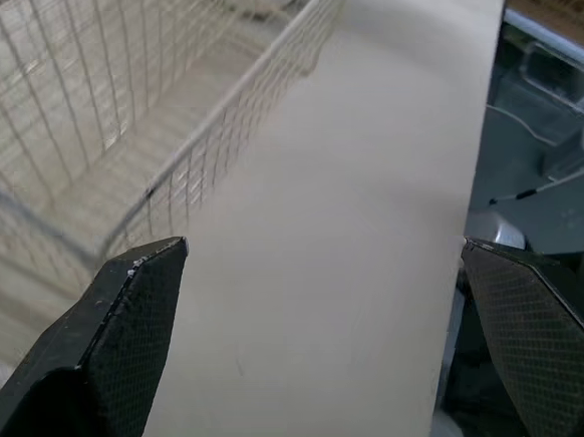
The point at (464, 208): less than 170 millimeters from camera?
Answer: No.
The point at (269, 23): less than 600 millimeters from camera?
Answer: Yes.
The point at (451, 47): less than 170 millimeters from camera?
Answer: No.
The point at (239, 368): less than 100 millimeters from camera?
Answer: No.
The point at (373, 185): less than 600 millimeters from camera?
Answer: Yes.
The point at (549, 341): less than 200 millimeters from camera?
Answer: Yes.
